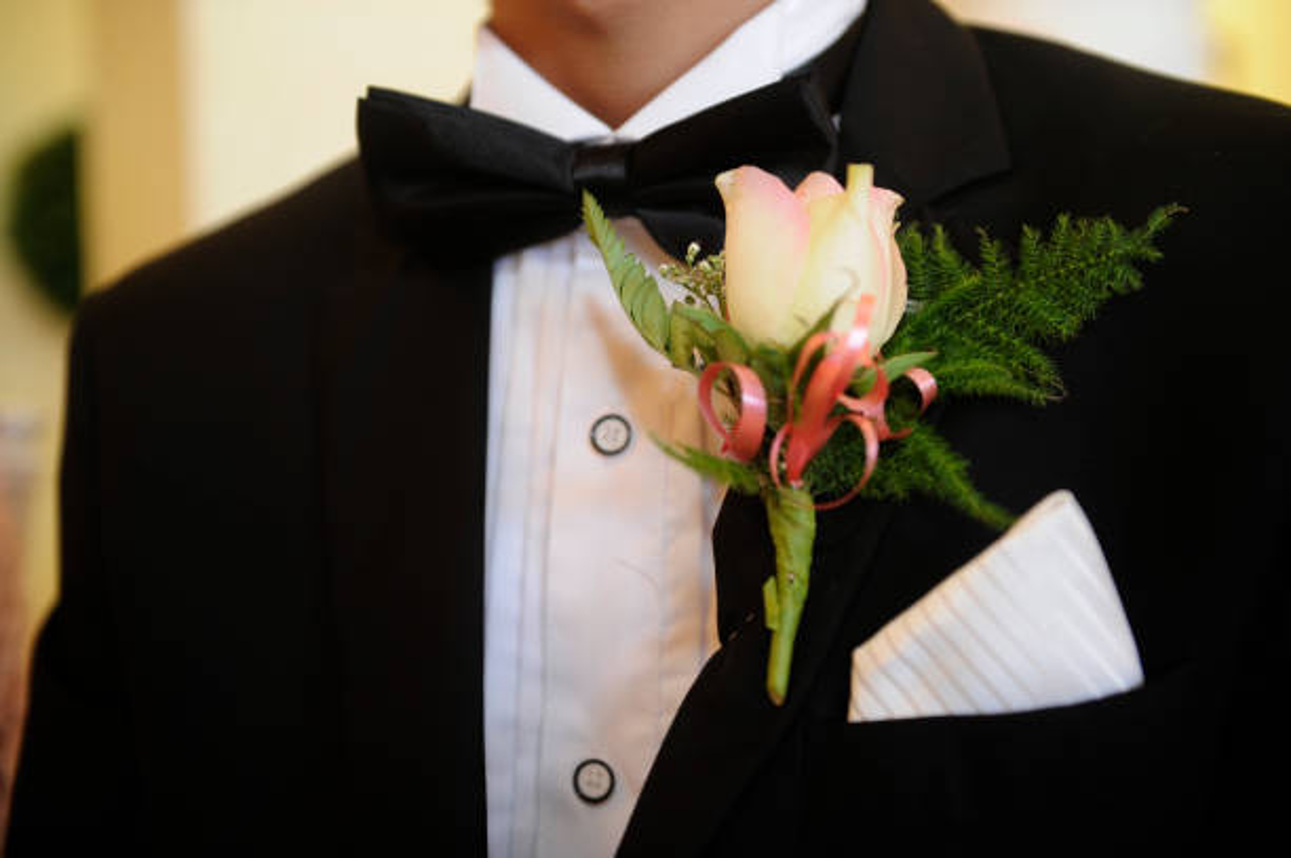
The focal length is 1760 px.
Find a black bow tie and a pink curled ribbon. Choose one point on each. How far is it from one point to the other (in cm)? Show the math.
Black bow tie: pixel (549, 176), depth: about 49.2 cm
Pink curled ribbon: pixel (815, 405), depth: about 37.3 cm
Difference across the image: about 9.1 cm
Depth difference = 49.2 - 37.3 = 11.9 cm
Distance = sqrt(difference across the image^2 + depth difference^2) = sqrt(9.1^2 + 11.9^2) = 15.0 cm
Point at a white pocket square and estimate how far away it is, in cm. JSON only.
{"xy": [1005, 629], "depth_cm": 39.0}
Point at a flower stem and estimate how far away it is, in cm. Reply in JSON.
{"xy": [787, 578], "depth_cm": 40.3}
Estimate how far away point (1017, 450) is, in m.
0.44
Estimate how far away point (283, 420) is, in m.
0.56
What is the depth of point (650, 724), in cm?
48.1
